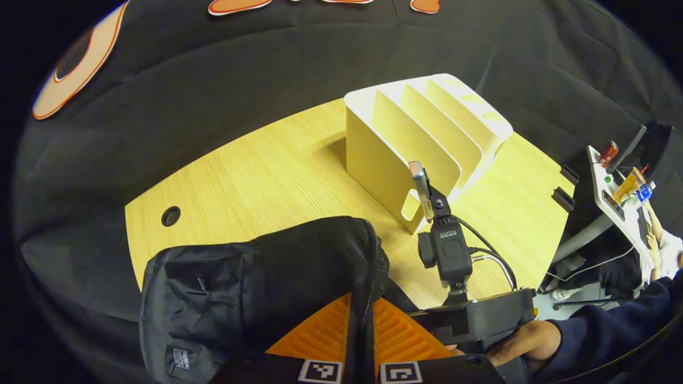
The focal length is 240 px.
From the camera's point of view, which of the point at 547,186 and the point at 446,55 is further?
the point at 446,55

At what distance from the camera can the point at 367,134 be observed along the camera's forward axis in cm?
37.0

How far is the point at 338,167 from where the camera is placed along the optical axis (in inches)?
20.92

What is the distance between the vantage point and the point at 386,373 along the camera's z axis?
5.6cm

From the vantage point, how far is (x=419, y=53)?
64.5 centimetres

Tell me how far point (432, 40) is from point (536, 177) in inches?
24.06

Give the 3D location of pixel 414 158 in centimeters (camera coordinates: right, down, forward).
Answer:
(13.3, -7.2, 41.1)

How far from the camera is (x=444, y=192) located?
0.39 m

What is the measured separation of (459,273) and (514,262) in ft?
1.09

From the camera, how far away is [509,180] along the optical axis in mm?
523

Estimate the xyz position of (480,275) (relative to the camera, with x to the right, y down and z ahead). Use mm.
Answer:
(264, 179, 361)

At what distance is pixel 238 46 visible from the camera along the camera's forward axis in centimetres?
36.3

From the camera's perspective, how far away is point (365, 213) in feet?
1.48

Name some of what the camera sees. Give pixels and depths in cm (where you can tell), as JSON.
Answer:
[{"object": "light wood-grain table", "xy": [259, 173], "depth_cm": 51.6}, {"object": "cream bookshelf", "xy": [419, 140], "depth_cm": 38.0}, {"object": "black schoolbag", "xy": [237, 290]}]

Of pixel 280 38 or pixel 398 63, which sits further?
pixel 398 63

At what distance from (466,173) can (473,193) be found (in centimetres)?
11.2

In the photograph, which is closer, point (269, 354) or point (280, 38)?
point (269, 354)

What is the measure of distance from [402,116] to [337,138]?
0.24 meters
